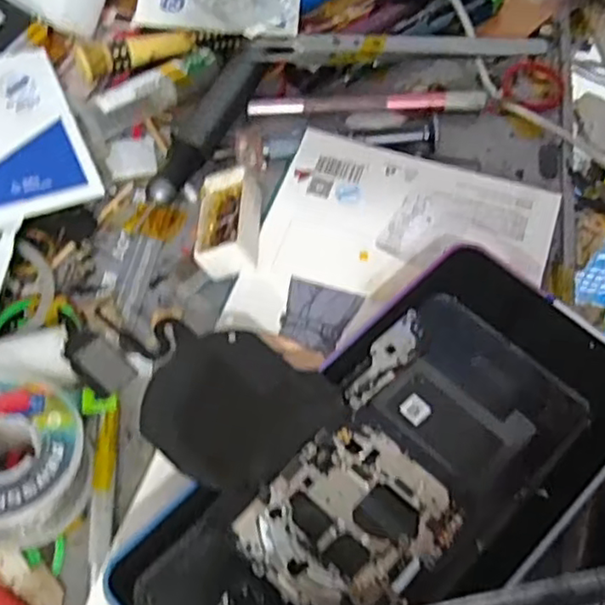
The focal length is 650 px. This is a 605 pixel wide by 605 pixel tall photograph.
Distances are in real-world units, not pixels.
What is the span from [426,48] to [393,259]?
125 mm

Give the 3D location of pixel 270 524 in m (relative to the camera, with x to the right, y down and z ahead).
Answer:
(-0.011, 0.074, 0.206)

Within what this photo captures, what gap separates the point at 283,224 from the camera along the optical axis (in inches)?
11.37

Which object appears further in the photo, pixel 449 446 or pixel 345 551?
pixel 449 446

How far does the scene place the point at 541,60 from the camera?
0.35 metres

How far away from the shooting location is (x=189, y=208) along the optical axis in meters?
0.31

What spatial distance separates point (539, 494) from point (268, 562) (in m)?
0.10

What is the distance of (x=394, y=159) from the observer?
12.05 inches

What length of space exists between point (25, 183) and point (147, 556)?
170 mm

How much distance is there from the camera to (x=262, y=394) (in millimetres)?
229

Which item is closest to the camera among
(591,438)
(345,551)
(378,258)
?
(345,551)

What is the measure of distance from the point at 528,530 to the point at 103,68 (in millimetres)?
280

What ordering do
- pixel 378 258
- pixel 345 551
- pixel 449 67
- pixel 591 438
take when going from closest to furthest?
pixel 345 551
pixel 591 438
pixel 378 258
pixel 449 67

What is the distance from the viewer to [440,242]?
0.28 metres

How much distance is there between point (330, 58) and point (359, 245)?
0.11m

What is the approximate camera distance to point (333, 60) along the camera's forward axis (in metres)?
0.33

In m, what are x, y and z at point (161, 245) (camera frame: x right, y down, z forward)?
(-0.064, -0.025, 0.297)

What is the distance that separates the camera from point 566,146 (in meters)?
0.32

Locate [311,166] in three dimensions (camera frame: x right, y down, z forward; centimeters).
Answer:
(0.4, -6.1, 30.4)

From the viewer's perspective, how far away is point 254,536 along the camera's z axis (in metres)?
0.20

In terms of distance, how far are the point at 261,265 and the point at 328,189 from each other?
0.05 m

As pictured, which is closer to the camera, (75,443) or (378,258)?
(75,443)

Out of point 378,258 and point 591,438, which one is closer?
point 591,438
